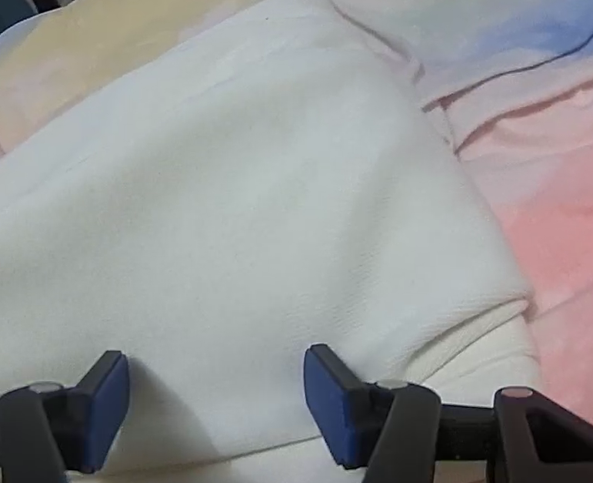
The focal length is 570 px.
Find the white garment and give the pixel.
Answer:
(175, 181)

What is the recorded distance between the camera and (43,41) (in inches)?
23.18

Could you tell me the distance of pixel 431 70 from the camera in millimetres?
283

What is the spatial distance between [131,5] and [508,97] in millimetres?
452

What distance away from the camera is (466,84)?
10.23 inches

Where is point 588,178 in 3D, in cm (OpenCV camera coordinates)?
(11.3, -2.4, 19.9)

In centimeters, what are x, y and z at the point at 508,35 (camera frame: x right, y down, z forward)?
(11.9, -11.1, 28.6)

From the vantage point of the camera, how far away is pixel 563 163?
0.210 m

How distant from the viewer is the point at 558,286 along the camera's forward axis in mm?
174

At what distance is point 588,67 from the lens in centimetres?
23.6

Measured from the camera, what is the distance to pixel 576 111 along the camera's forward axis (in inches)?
8.95

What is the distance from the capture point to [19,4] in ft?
5.434
